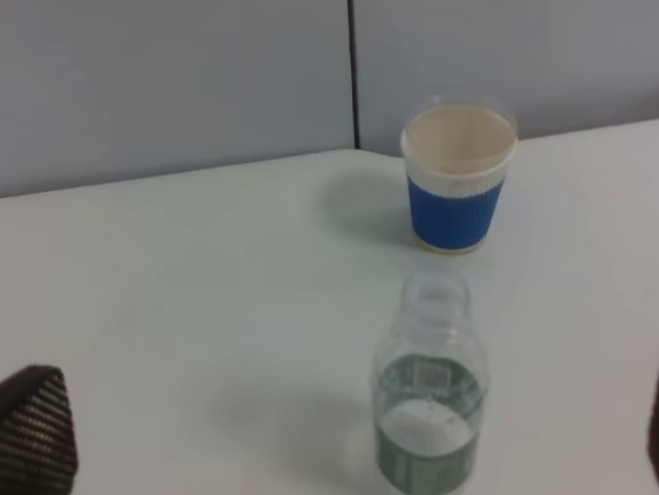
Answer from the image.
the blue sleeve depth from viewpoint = 49.5 cm.
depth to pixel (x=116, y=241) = 56.0 cm.
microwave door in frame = No.
